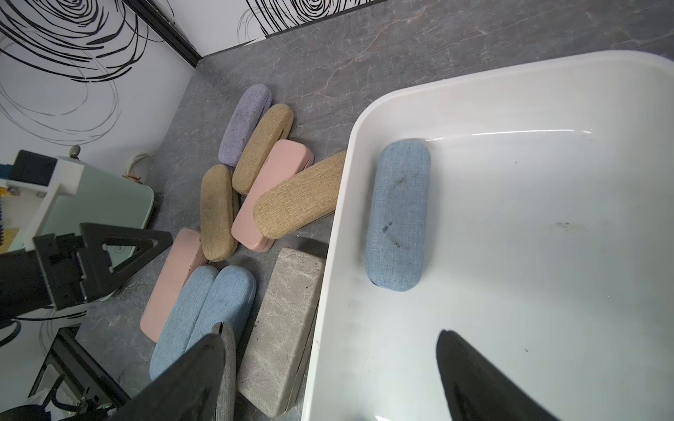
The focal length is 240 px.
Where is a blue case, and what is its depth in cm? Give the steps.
Location: (396, 230)
Endpoints: (392, 289), (402, 141)
Apparent size = √((402 - 392)² + (289 - 141)²) = 148 px
Physical size ≈ 15.5 cm
Distance from the camera = focal length · physical size / apparent size = 240 · 15.5 / 148 = 25.1 cm
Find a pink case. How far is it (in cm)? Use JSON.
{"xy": [186, 258], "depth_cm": 38.3}
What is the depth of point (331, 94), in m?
0.399
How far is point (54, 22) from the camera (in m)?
0.484
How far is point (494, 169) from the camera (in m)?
0.250
